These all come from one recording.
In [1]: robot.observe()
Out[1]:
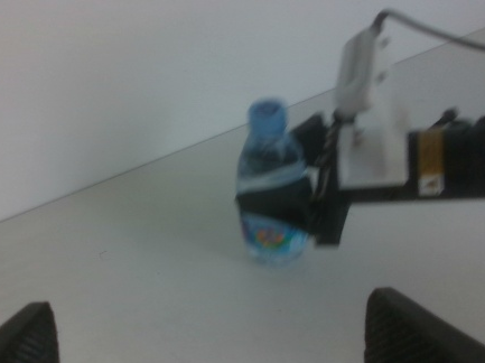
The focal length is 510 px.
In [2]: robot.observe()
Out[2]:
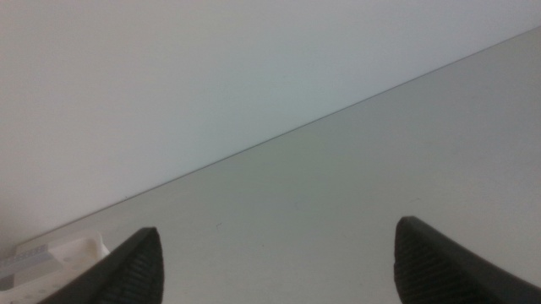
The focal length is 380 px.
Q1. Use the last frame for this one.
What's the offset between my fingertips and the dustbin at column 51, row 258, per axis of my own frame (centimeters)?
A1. 23.9 cm to the left, 18.7 cm down, 24.3 cm forward

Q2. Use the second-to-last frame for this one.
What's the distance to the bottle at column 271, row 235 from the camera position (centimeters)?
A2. 45.3 cm

